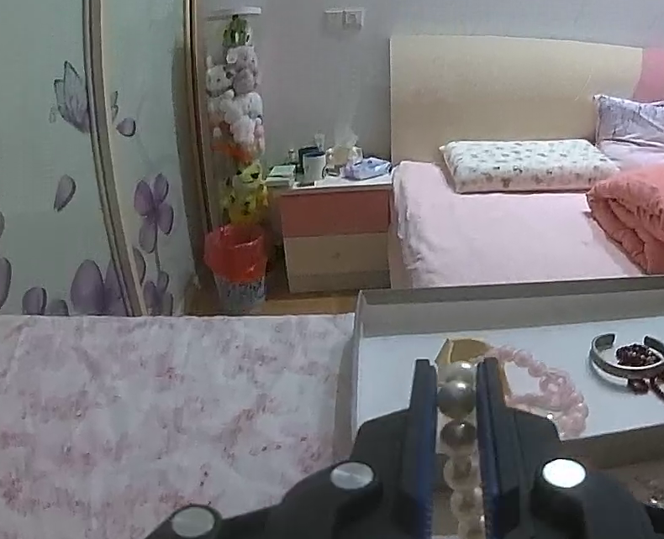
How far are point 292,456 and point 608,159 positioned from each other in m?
1.901

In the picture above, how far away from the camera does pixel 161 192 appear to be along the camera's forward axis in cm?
189.2

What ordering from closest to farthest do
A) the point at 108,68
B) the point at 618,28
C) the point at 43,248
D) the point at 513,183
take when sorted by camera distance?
1. the point at 43,248
2. the point at 108,68
3. the point at 513,183
4. the point at 618,28

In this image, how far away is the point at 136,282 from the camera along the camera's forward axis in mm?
1618

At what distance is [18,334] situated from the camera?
0.492 m

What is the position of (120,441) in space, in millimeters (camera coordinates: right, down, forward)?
(-159, 122, 341)

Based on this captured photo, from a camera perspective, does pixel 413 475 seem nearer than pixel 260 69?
Yes

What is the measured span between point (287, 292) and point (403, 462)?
6.822 feet

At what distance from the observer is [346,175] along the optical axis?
2027mm

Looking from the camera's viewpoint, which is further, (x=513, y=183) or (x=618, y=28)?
(x=618, y=28)

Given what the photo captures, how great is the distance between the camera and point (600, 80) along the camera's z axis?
1953 millimetres

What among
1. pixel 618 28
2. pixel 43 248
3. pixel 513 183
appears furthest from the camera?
pixel 618 28

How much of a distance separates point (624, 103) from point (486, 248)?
1.211m

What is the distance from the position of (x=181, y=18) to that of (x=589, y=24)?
1801 millimetres

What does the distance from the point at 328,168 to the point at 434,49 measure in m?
0.670

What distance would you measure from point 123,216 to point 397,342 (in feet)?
4.450

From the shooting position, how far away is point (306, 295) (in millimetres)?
2120

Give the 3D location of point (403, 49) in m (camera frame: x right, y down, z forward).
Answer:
(0.269, -0.916, 2.011)

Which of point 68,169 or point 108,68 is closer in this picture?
point 68,169

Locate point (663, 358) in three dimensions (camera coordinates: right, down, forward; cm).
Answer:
(25.1, 7.3, 33.5)

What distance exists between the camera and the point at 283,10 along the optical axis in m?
2.025

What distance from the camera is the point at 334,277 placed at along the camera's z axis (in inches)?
82.94

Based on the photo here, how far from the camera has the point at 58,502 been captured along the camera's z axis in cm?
28.3
